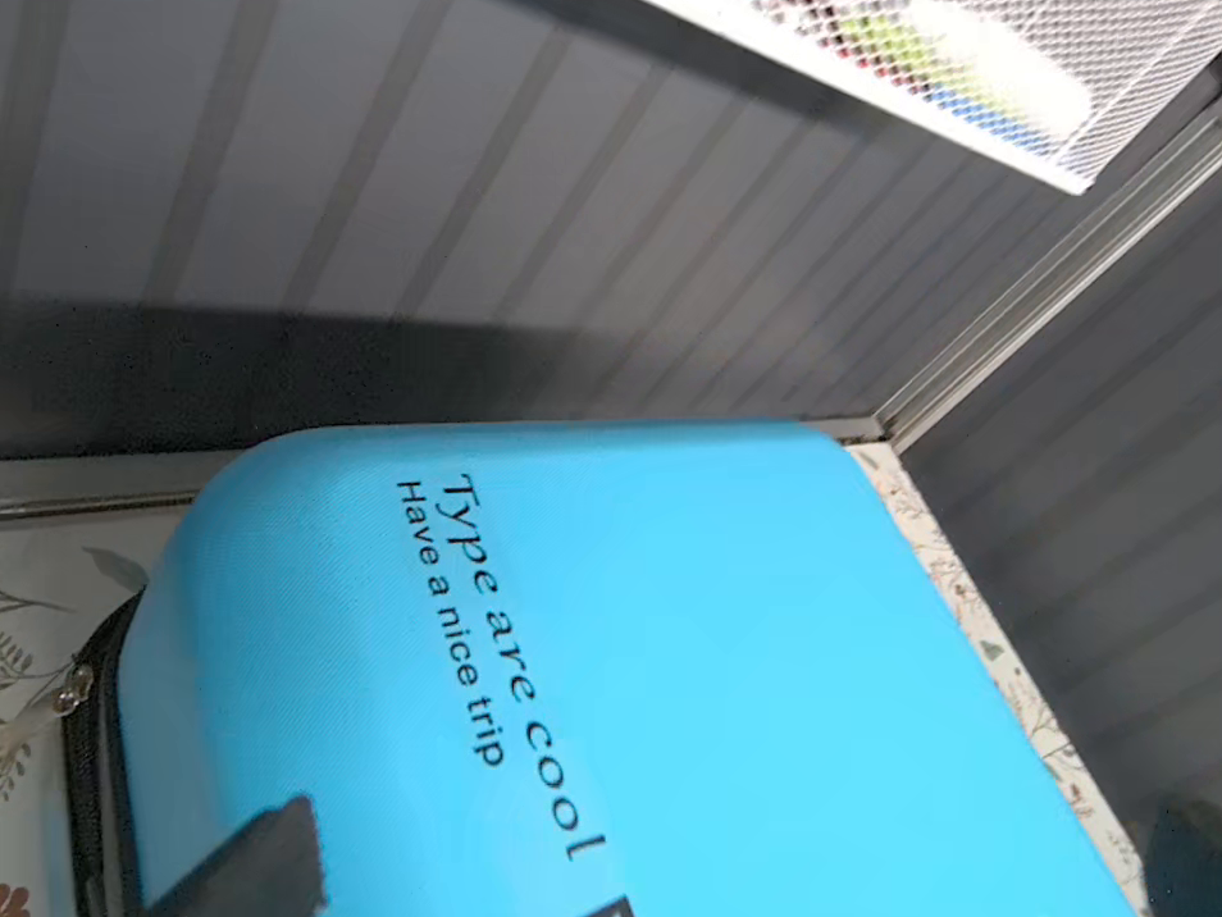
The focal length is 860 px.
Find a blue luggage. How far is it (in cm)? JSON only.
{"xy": [715, 868], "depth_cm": 23.3}
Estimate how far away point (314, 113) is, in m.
0.343
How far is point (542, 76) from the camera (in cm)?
38.3
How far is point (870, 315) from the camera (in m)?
0.738
